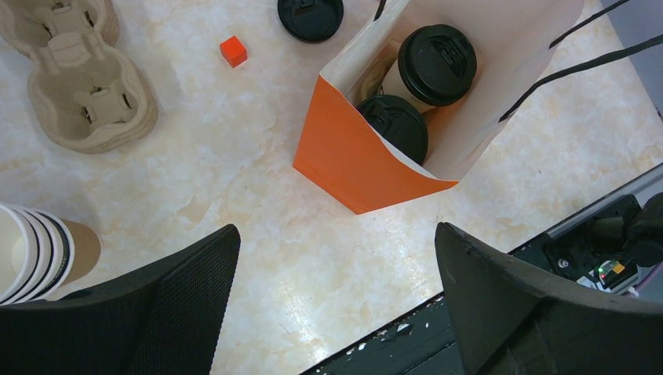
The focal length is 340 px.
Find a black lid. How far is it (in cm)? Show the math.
Location: (311, 17)
Edges: (281, 21), (341, 21)
Apparent size = 341 − 281 = 60 px
Physical size ≈ 8.6 cm
Distance = focal length × physical size ÷ apparent size = 340 × 8.6 ÷ 60 = 48.7 cm
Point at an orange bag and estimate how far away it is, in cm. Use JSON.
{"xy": [346, 159], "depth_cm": 28.8}
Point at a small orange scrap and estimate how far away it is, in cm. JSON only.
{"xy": [233, 51], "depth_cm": 43.7}
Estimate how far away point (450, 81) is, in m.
0.344
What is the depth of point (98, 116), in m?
0.388
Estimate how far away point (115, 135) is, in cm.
35.0
